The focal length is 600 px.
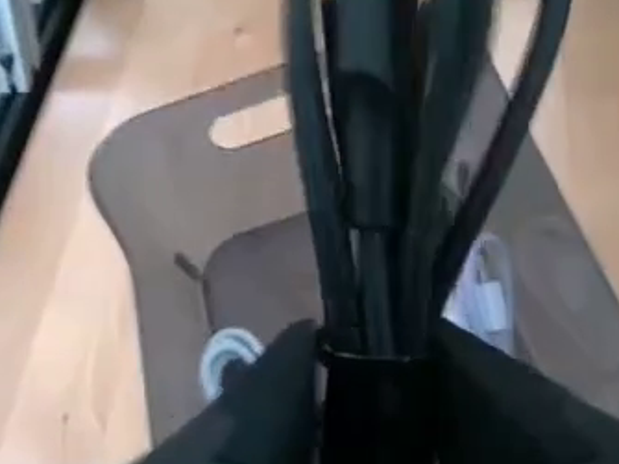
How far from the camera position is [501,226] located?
246mm

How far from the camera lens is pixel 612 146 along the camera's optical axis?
25.0 cm

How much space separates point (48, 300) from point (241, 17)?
0.595 feet

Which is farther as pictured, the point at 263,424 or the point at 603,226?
the point at 603,226

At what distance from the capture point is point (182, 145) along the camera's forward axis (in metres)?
0.222

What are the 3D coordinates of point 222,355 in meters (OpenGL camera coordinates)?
(-0.032, -0.045, -0.217)

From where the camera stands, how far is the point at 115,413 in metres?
0.250

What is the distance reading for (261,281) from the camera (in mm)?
258

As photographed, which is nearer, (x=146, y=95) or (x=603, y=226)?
(x=603, y=226)

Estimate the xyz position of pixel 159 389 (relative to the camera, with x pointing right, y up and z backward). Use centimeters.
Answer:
(-6.2, -6.5, -24.8)

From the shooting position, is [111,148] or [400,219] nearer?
[400,219]

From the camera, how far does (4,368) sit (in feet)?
0.894

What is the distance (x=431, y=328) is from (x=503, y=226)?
0.166 m

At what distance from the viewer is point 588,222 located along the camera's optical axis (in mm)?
238

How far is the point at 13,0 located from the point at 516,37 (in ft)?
0.921

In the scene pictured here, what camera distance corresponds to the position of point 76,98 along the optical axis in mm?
340

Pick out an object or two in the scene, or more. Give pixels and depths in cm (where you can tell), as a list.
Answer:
- black bundled USB-C cable [376, 82]
- grey tray [165, 193]: 23.3 cm

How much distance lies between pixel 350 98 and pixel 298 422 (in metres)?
0.046
